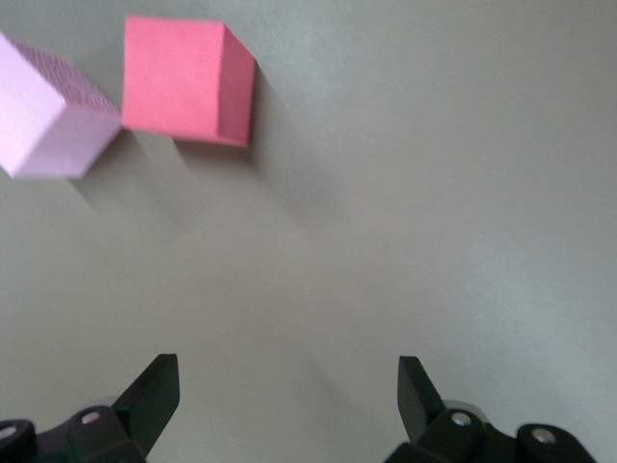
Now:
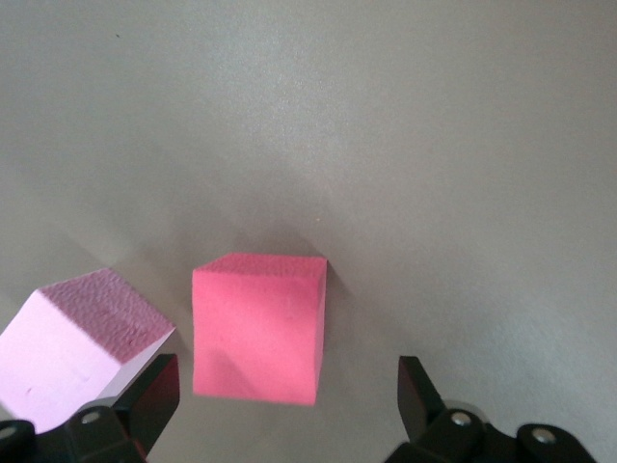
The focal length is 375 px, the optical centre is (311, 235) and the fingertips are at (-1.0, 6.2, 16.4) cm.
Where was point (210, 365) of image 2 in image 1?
[137, 99]
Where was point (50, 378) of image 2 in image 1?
[10, 112]
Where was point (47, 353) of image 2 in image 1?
[7, 88]
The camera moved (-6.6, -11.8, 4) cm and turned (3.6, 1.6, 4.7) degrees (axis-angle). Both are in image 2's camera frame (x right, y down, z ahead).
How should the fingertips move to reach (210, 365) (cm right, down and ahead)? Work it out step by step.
In image 1: (137, 99)
Lens distortion: small
With the camera's turn undone = (137, 99) rotated by (-3.6, -1.6, -4.7) degrees = (118, 138)
Shift in y = 138 − 365 = -227 px
Pixels from centre = 138 − 235 = -97 px
Depth = (focal length × move down − pixels from centre × move ahead) / shift = (375 × (-11.8) − (-97) × 4) / (-227) = (-4425 − (-388)) / (-227) = -4037 / (-227) = 17.8 cm
Right of the camera = (x − centre x) × depth / focal length = (210 − 311) × 17.8 / 375 = -4.8 cm
Down from the camera = (y − centre y) × depth / focal length = (365 − 235) × 17.8 / 375 = 6.2 cm
From the fingertips = (right, down, depth) − fingertips = (-4.8, 6.2, 17.8) − (-1.0, 6.2, 16.4) = (-3.8, 0.0, 1.4) cm
Between the fingers? maybe
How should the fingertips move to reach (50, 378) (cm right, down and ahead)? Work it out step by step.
In image 1: (10, 112)
Lens distortion: small
With the camera's turn undone = (10, 112) rotated by (-3.6, -1.6, -4.7) degrees = (-11, 160)
Shift in y = 160 − 378 = -218 px
Pixels from centre = 160 − 235 = -75 px
Depth = (focal length × move down − pixels from centre × move ahead) / shift = (375 × (-11.8) − (-75) × 4) / (-218) = (-4425 − (-300)) / (-218) = -4125 / (-218) = 18.9 cm
Right of the camera ≈ -13.3 cm
Down from the camera ≈ 7.3 cm
From the fingertips = (right, down, depth) − fingertips = (-13.3, 7.3, 18.9) − (-1.0, 6.2, 16.4) = (-12.3, 1.1, 2.5) cm
Between the fingers? no
